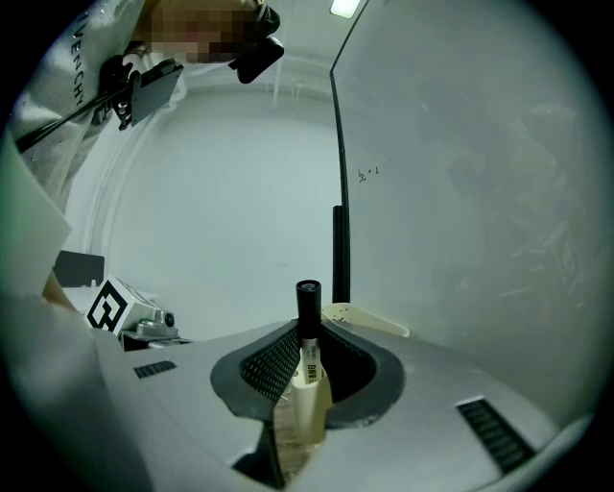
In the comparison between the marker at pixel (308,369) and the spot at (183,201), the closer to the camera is the marker at pixel (308,369).
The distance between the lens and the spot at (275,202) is 134 centimeters.
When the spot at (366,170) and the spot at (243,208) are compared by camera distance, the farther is the spot at (243,208).
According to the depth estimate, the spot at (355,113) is 21 centimeters from the camera.
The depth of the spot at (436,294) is 9 centimeters.
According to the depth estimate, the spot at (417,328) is 10 centimeters from the camera.
